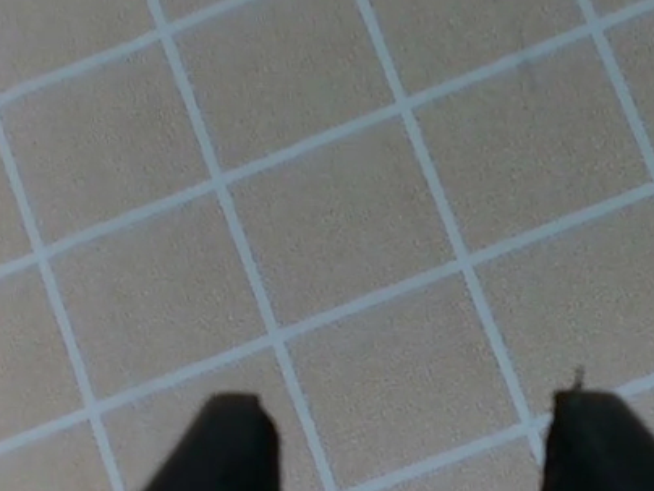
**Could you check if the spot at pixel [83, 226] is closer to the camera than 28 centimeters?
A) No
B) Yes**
A)

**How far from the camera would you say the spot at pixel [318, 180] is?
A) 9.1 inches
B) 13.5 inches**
B)

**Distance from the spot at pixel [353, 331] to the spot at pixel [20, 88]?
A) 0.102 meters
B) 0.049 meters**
A)

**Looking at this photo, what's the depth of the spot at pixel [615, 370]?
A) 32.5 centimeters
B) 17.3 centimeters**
A)

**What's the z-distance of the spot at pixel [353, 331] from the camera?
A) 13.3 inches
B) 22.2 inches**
A)

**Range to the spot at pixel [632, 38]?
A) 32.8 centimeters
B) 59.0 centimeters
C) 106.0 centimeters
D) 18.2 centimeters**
A)

